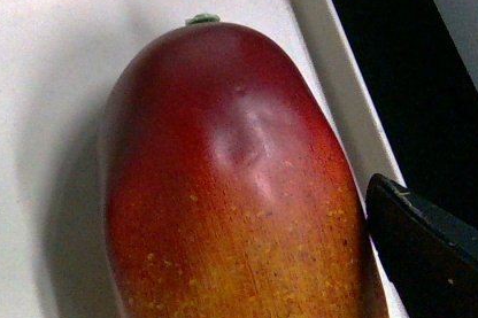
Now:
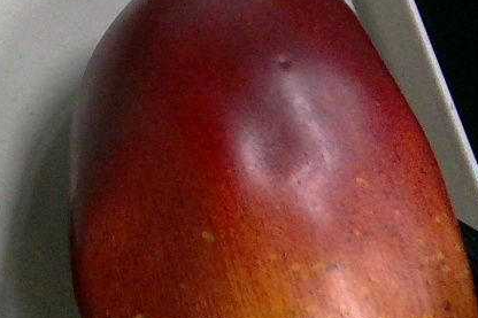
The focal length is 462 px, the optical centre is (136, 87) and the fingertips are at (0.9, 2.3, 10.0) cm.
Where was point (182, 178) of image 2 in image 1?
[177, 163]
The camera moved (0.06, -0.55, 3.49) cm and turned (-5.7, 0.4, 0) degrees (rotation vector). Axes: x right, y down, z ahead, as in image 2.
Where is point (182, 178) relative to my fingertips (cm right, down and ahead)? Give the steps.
In image 1: (177, 163)
Lens distortion: small
With the camera's turn undone = (177, 163) rotated by (5.7, -0.4, 0) degrees = (173, 116)
Shift in y = 116 - 178 = -62 px
Pixels from centre = 116 - 87 = 29 px
Depth = (focal length * move down - pixels from centre * move ahead) / shift = (462 * (-0.55) - 29 * 3.49) / (-62) = (-254.1 - 101.21) / (-62) = -355.31 / (-62) = 5.7 cm
Right of the camera = (x - centre x) * depth / focal length = (182 - 136) * 5.7 / 462 = 0.6 cm
Down from the camera = (y - centre y) * depth / focal length = (178 - 87) * 5.7 / 462 = 1.1 cm
Offset = (right, down, depth) - fingertips = (0.6, 1.1, 5.7) - (0.9, 2.3, 10.0) = (-0.3, -1.2, -4.3) cm
Between the fingers? no
